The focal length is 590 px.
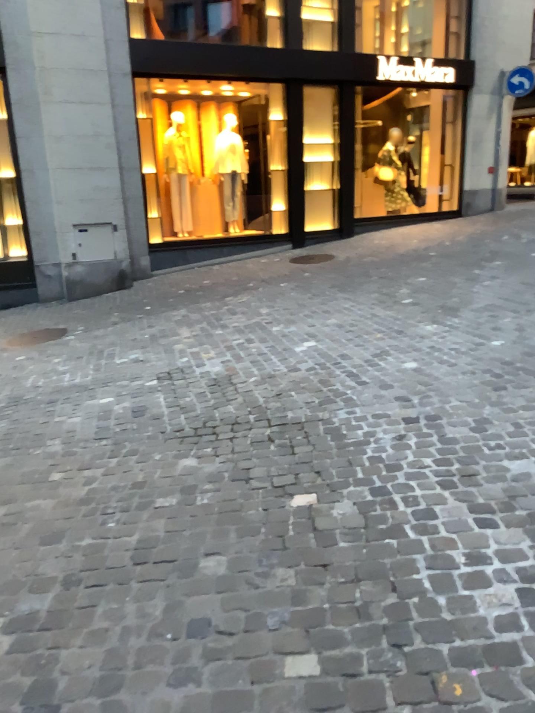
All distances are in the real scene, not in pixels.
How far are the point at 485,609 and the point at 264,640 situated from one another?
649mm

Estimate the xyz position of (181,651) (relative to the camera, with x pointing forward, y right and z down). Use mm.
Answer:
(1688, -244, 870)

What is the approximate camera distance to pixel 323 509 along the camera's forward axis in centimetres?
240

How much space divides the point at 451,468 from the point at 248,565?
1055 millimetres

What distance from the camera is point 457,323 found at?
16.0 ft

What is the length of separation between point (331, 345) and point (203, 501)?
8.04ft

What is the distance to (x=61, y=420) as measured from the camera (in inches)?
155

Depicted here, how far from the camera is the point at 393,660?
62.0 inches

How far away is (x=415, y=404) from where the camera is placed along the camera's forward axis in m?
3.40

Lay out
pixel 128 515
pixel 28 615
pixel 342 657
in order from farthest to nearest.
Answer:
1. pixel 128 515
2. pixel 28 615
3. pixel 342 657

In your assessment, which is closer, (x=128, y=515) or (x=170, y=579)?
(x=170, y=579)

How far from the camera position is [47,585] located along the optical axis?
210 centimetres

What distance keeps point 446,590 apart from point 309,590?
1.39 ft

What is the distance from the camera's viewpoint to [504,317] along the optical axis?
484cm

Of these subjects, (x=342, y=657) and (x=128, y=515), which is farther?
(x=128, y=515)

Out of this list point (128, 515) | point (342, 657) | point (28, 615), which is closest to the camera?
point (342, 657)

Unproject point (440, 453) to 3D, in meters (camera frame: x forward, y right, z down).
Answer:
(2.75, 0.81, 0.49)

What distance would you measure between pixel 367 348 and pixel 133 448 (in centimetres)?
209

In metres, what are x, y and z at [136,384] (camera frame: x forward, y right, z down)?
(4.48, -0.99, 0.27)

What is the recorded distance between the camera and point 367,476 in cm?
264

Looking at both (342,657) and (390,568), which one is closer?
(342,657)

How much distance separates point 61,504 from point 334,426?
1.45m

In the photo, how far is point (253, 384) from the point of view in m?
4.12
